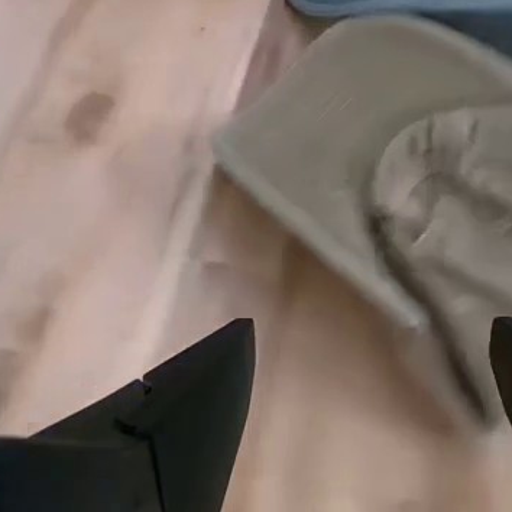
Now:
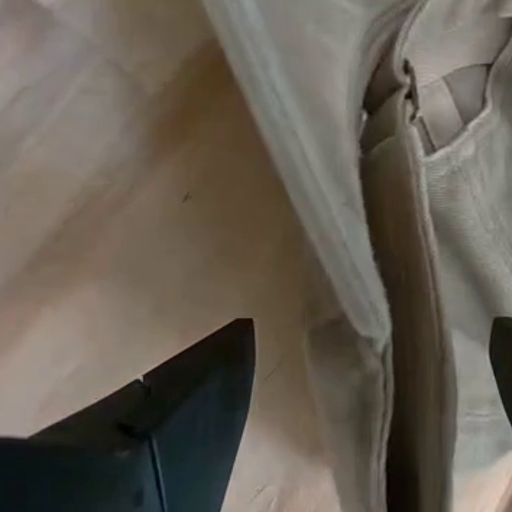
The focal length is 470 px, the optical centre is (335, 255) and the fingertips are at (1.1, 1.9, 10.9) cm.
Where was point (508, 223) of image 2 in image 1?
[484, 252]
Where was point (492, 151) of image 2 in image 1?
[454, 217]
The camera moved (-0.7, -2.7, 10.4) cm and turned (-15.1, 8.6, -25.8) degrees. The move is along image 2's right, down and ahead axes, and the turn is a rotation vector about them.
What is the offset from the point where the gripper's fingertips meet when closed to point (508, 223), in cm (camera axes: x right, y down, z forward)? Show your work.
In image 1: (484, 252)
Lens distortion: small
Without the rotation = (484, 252) rotated by (15.1, -8.6, 25.8) degrees = (427, 181)
Disparity in x = 427 − 508 = -81 px
Pixels from centre = 427 − 335 = 92 px
Depth = (focal length × move right − pixels from centre × move ahead) ÷ disparity = (470 × (-0.7) − 92 × 10.4) ÷ (-81) = (-329 − 956.8) ÷ (-81) = -1285.8 ÷ (-81) = 15.9 cm
Right of the camera = (x − centre x) × depth ÷ focal length = (508 − 335) × 15.9 ÷ 470 = 5.9 cm
Down from the camera = (y − centre y) × depth ÷ focal length = (223 − 255) × 15.9 ÷ 470 = -1.1 cm
From the fingertips = (right, down, depth) − fingertips = (5.9, -1.1, 15.9) − (1.1, 1.9, 10.9) = (4.8, -3.0, 5.0) cm
If I closed now, would that point be between the fingertips? no
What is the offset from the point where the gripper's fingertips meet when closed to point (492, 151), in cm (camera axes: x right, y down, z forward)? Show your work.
In image 1: (454, 217)
Lens distortion: small
Without the rotation = (454, 217) rotated by (15.1, -8.6, 25.8) degrees = (419, 136)
Disparity in x = 419 − 492 = -73 px
Pixels from centre = 419 − 335 = 84 px
Depth = (focal length × move right − pixels from centre × move ahead) ÷ disparity = (470 × (-0.7) − 84 × 10.4) ÷ (-73) = (-329 − 873.6) ÷ (-73) = -1202.6 ÷ (-73) = 16.5 cm
Right of the camera = (x − centre x) × depth ÷ focal length = (492 − 335) × 16.5 ÷ 470 = 5.5 cm
Down from the camera = (y − centre y) × depth ÷ focal length = (151 − 255) × 16.5 ÷ 470 = -3.7 cm
From the fingertips = (right, down, depth) − fingertips = (5.5, -3.7, 16.5) − (1.1, 1.9, 10.9) = (4.4, -5.6, 5.6) cm
If I closed now, would that point be between the fingertips? no
